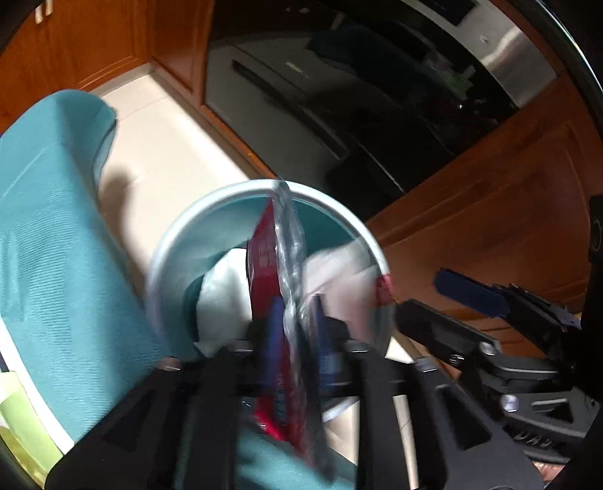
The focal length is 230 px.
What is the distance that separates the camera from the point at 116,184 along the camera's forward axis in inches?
21.61

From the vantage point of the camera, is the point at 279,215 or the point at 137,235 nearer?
the point at 279,215

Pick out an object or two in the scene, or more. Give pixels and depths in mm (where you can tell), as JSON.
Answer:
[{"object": "white paper towel", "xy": [339, 271]}, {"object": "red snack bag", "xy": [270, 264], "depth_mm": 133}, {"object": "round blue-grey trash bin", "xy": [166, 256], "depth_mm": 162}, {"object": "teal tablecloth", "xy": [57, 245]}]

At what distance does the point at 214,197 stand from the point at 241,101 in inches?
17.11

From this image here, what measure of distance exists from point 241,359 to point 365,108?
36.1 centimetres

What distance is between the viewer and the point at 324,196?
0.756 feet

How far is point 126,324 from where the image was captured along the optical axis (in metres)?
0.10

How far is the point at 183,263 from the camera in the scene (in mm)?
215

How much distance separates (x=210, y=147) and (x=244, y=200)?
0.60m

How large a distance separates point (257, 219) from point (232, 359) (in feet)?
0.67

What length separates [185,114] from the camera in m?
0.70

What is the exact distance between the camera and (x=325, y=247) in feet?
0.92

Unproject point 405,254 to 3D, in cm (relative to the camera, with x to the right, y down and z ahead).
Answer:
(22.7, 2.1, 43.7)

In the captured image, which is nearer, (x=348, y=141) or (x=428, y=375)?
(x=428, y=375)

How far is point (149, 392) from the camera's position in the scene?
5.3 cm

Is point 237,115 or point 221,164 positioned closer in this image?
point 237,115

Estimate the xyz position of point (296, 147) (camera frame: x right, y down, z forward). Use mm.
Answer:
(2, -210, 470)

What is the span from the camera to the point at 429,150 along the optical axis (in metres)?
0.27
